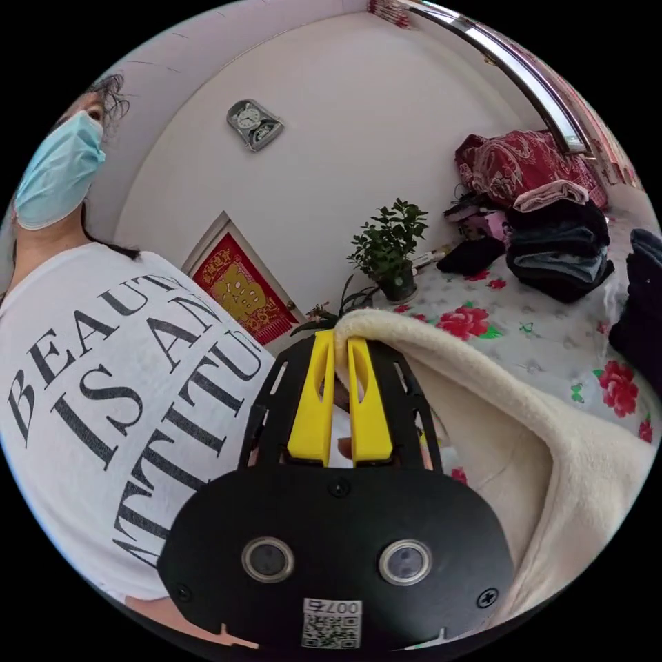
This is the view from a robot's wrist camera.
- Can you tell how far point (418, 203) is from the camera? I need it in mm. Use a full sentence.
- Point (418, 203) appears at a camera distance of 1176 mm.
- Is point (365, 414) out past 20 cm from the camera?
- no
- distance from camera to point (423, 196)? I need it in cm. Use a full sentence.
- The distance between the lens and point (423, 196) is 114.2 cm.
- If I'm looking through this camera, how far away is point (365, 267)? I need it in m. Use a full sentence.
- Point (365, 267) has a depth from the camera of 1.135 m.
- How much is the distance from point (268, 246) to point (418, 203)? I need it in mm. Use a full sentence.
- Between point (268, 246) and point (418, 203), the distance is 1259 mm.
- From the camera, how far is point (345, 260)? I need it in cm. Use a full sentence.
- Point (345, 260) is at a depth of 147.7 cm.
